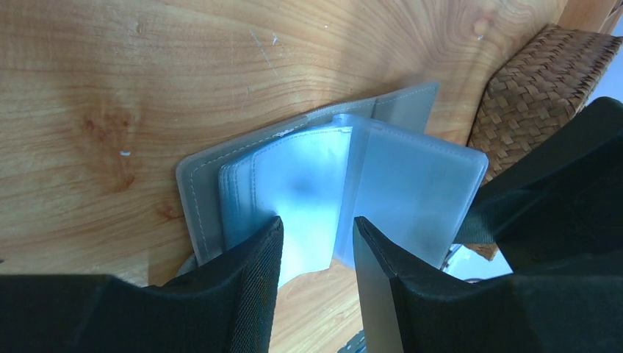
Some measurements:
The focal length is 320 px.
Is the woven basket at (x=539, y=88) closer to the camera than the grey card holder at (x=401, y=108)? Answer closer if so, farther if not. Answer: farther
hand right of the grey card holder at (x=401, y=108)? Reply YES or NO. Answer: NO
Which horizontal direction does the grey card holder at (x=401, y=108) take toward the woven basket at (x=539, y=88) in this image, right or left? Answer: right
